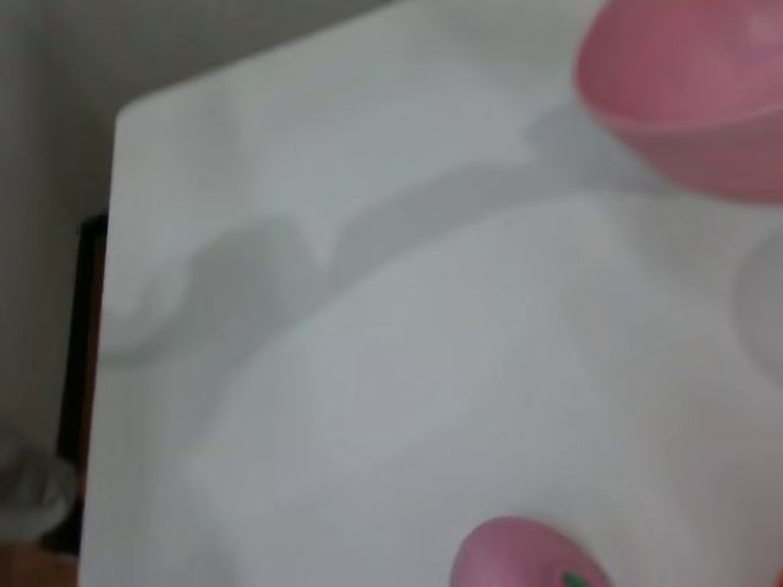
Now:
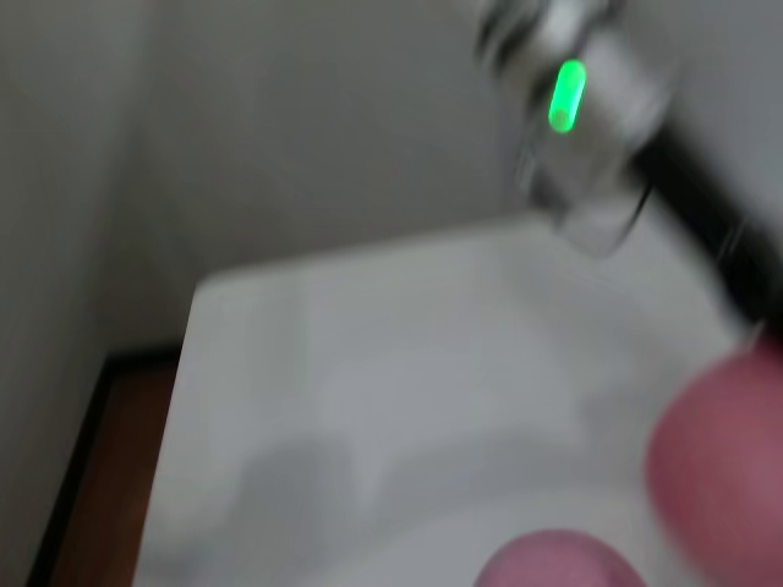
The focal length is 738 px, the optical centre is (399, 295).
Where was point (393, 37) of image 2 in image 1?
out of view
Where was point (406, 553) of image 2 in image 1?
[371, 278]
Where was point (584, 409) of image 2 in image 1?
[545, 95]
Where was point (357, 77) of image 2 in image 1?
out of view
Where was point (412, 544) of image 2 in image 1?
[376, 268]
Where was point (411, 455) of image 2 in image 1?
[365, 184]
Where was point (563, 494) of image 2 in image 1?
[529, 186]
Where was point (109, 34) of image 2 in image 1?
out of view
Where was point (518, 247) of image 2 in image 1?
out of view
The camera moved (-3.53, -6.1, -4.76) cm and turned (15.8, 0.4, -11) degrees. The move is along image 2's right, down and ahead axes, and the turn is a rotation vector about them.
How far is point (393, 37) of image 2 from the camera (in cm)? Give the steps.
Same point in image 1: out of view, so can't triangulate
Depth by eye ≈ 87.8 cm
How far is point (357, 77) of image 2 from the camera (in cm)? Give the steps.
Same point in image 1: out of view, so can't triangulate
Depth by eye ≈ 92.9 cm
